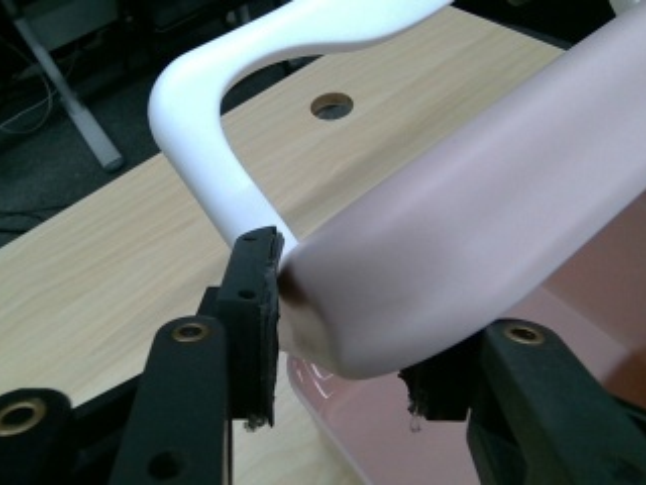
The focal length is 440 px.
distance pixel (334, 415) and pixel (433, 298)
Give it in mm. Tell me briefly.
Close to 257 mm.
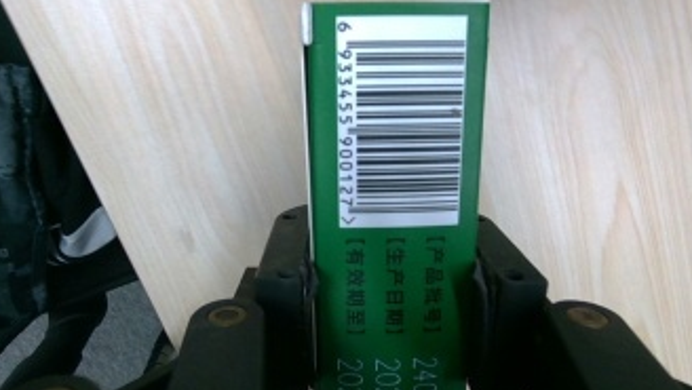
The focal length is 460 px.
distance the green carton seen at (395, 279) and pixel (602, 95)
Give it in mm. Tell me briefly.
Close to 205 mm.
